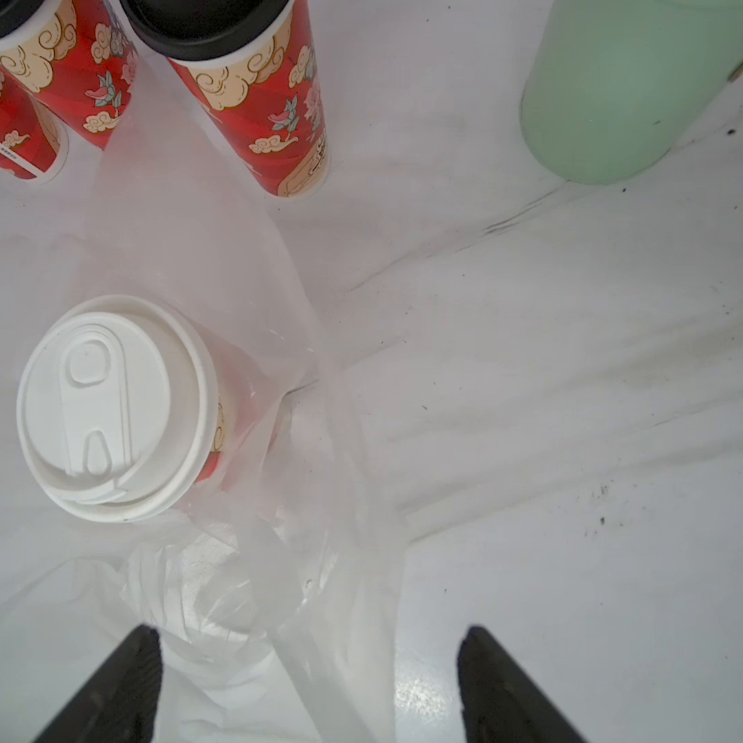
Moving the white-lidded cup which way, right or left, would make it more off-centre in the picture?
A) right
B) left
B
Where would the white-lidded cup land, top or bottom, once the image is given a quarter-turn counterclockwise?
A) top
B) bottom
B
